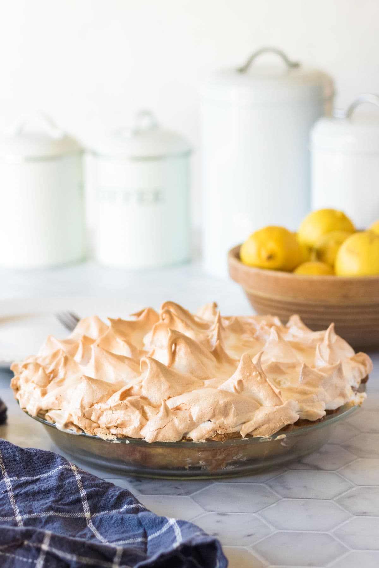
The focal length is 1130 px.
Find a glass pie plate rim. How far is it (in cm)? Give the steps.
Position in the image: (217, 443)
Opposite edges: (27, 415), (359, 406)
Size in pixels = √((359 - 27)² + (415 - 406)²) = 332 px
Physical size ≈ 23.5 cm
Distance = focal length × physical size / size in pixels = 1130 × 23.5 / 332 = 80.0 cm
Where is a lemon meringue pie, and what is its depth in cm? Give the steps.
Position in the image: (189, 375)
Opposite edges: (14, 381), (371, 367)
Size in pixels = √((371 - 14)² + (381 - 367)²) = 357 px
Physical size ≈ 26.2 cm
Distance = focal length × physical size / size in pixels = 1130 × 26.2 / 357 = 82.9 cm
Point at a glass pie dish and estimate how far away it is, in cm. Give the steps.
Position in the image: (196, 452)
Opposite edges: (62, 450), (358, 407)
Size in pixels = √((358 - 62)² + (450 - 407)²) = 299 px
Physical size ≈ 21.3 cm
Distance = focal length × physical size / size in pixels = 1130 × 21.3 / 299 = 80.5 cm
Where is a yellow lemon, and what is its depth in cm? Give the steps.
Position in the image: (271, 249)
Opposite edges: (240, 248), (301, 251)
Size in pixels = √((301 - 240)² + (251 - 248)²) = 61 px
Physical size ≈ 6.0 cm
Distance = focal length × physical size / size in pixels = 1130 × 6.0 / 61 = 111.1 cm
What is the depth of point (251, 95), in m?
1.343
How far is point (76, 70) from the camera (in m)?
1.801
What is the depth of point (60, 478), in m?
0.773
